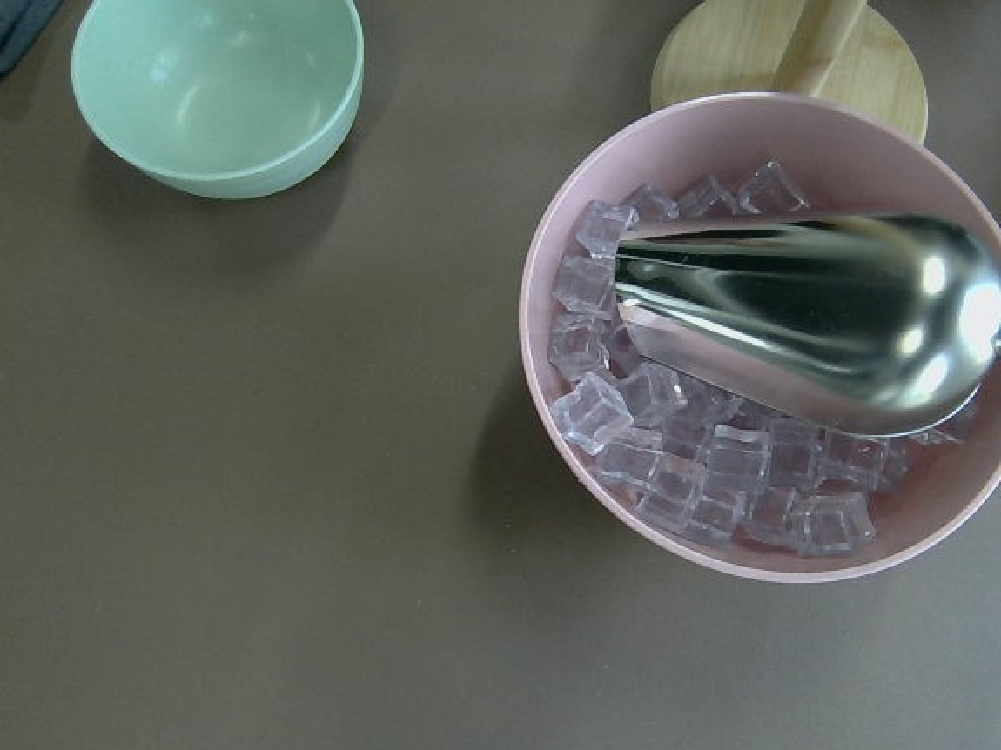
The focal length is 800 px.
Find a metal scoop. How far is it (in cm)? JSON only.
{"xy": [857, 322], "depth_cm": 29.4}
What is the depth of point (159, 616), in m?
0.36
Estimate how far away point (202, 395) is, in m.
0.39
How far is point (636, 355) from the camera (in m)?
0.34
